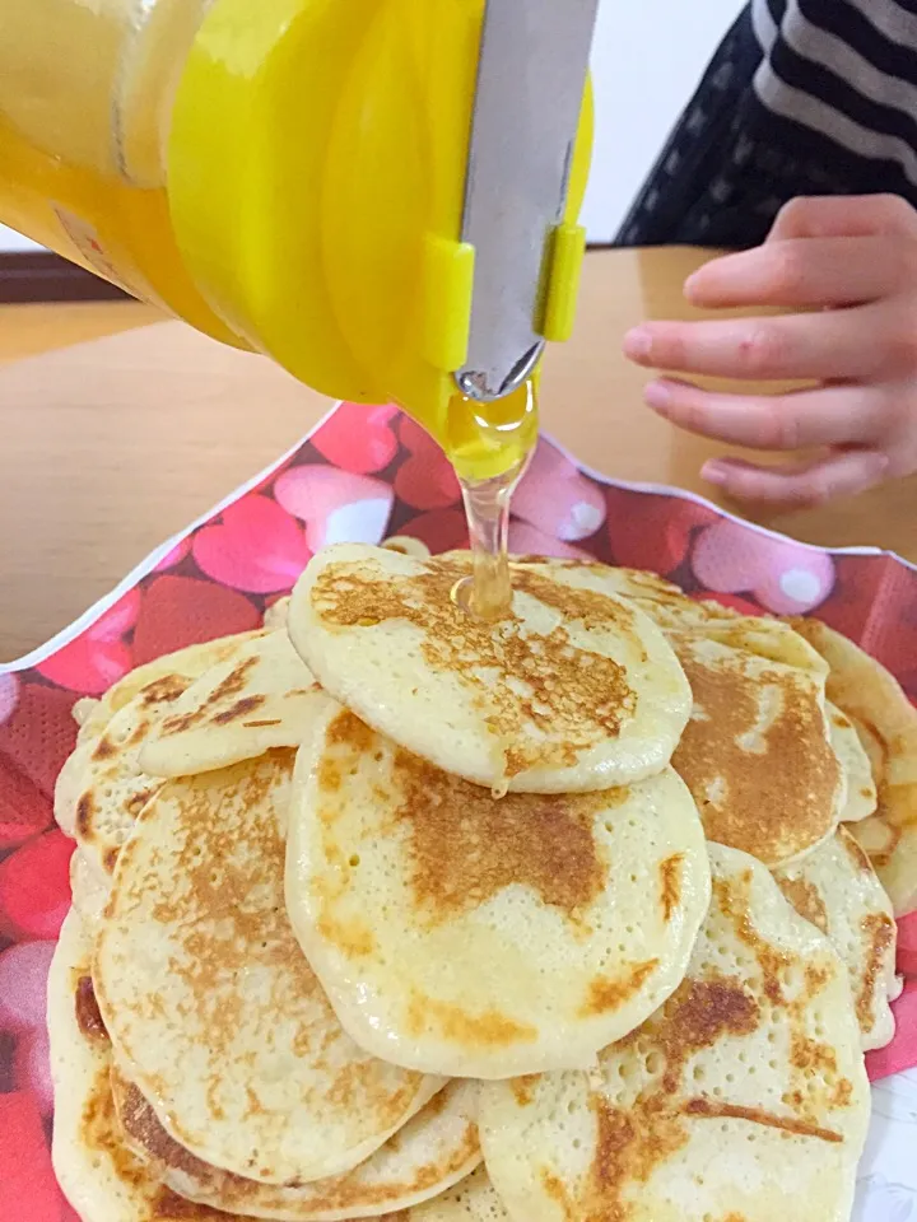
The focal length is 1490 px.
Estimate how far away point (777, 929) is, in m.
0.320
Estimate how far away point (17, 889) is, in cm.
34.1
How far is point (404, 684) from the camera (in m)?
0.296
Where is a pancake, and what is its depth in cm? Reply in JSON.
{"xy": [234, 992], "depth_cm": 30.6}
